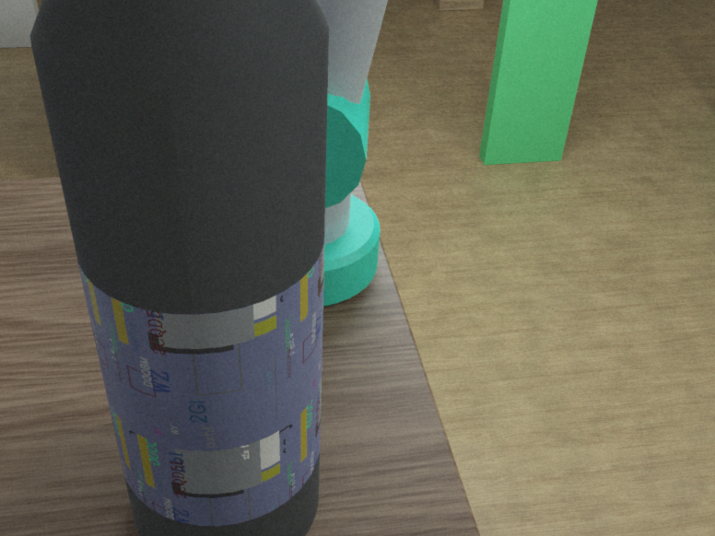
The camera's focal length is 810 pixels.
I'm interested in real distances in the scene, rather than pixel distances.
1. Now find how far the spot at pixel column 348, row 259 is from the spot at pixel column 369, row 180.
Best guess: 1.7 m.
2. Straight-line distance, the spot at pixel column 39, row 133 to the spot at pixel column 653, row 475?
About 1.8 m apart.
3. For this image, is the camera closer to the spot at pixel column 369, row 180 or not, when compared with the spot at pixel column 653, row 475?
no
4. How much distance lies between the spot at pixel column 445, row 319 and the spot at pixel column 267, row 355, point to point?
That's roughly 1.5 m.
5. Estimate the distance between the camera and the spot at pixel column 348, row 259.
The depth is 0.5 m.
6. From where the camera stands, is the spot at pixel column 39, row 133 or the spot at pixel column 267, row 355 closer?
The spot at pixel column 267, row 355 is nearer the lens.
